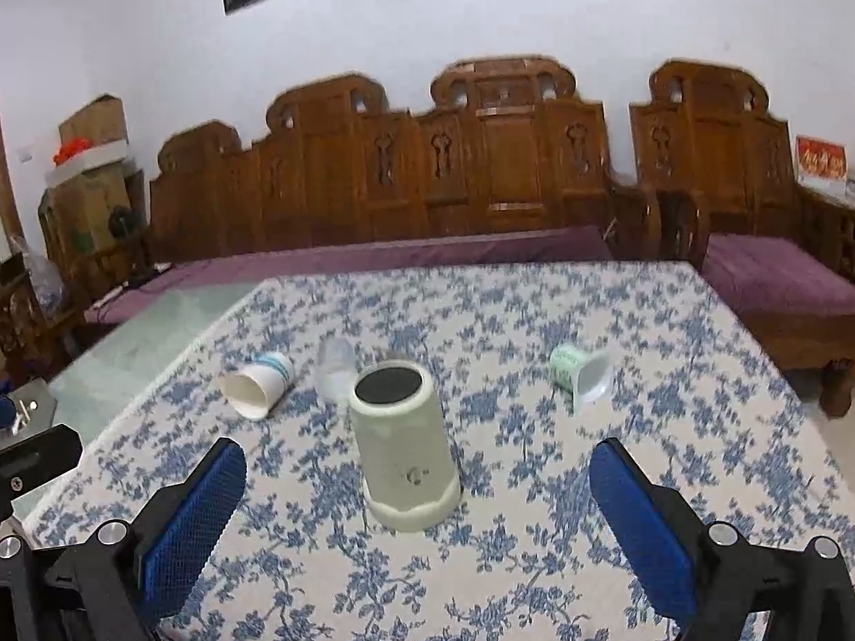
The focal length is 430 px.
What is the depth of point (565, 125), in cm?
131.9
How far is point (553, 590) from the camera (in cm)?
27.4
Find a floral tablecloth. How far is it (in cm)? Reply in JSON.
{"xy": [559, 586], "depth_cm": 27.7}
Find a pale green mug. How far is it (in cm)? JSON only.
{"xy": [405, 445], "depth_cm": 31.3}
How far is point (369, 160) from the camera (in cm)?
153.6
